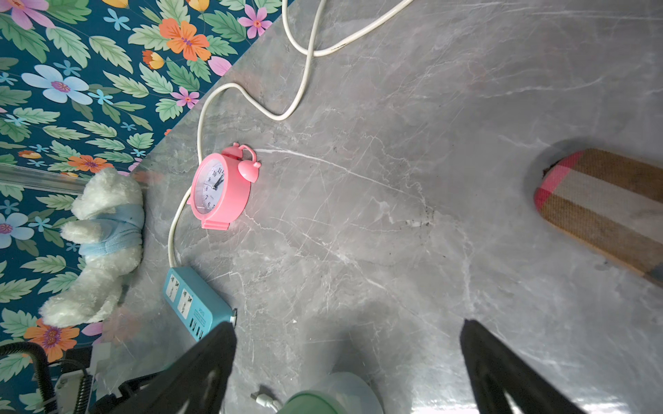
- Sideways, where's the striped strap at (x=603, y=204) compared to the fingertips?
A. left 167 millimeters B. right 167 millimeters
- B
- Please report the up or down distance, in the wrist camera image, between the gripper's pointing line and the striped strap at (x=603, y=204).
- Up 20 millimeters
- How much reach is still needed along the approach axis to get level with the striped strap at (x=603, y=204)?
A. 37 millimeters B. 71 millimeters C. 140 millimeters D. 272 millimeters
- B
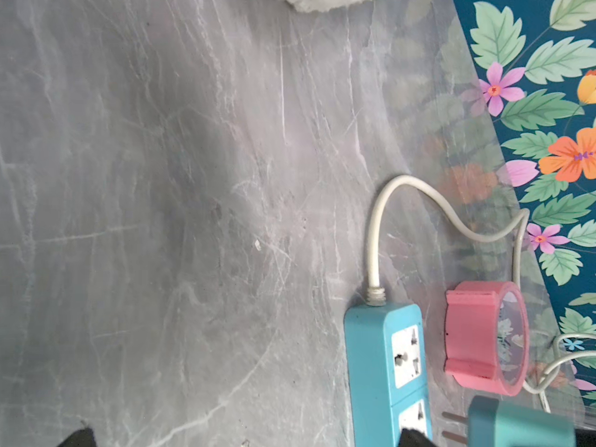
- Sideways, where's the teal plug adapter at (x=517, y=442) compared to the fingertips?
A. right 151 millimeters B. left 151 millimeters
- A
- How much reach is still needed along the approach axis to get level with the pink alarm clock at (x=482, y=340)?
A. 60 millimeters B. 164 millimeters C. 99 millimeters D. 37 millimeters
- B
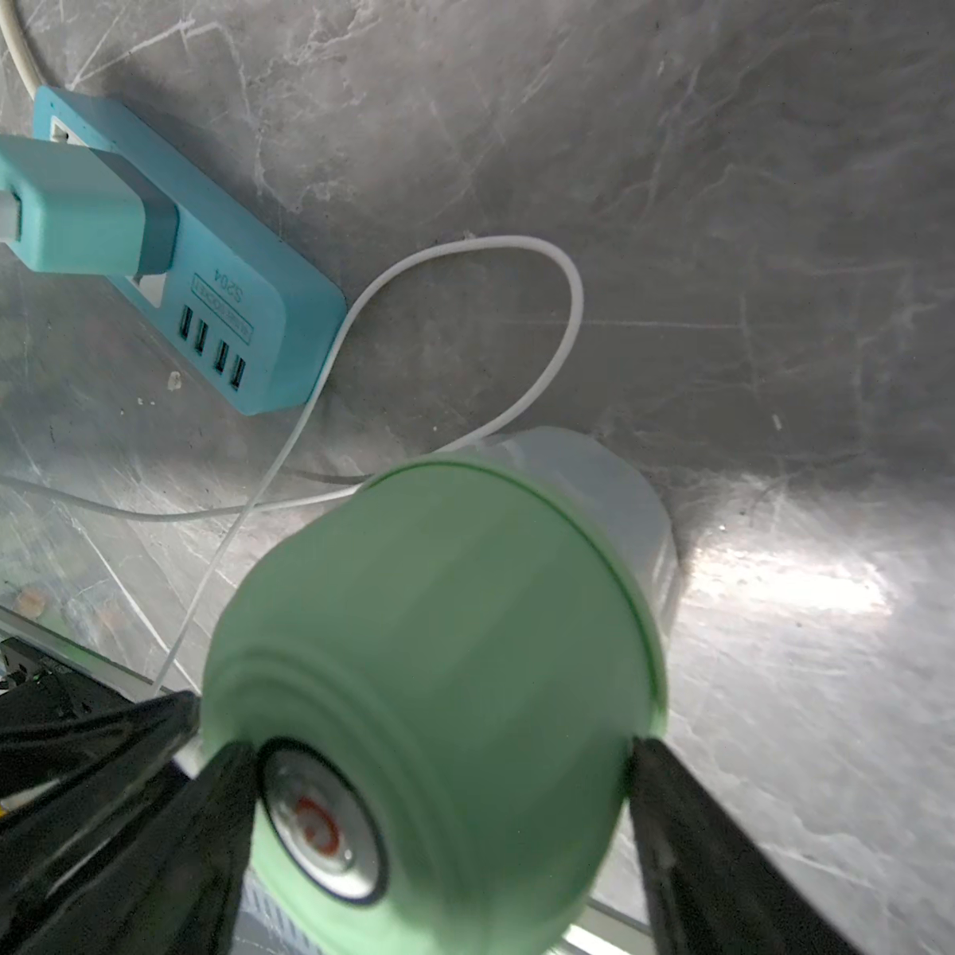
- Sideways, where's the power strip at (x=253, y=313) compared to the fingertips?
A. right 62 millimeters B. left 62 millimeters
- B
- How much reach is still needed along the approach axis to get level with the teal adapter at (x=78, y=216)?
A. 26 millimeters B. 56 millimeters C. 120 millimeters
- C
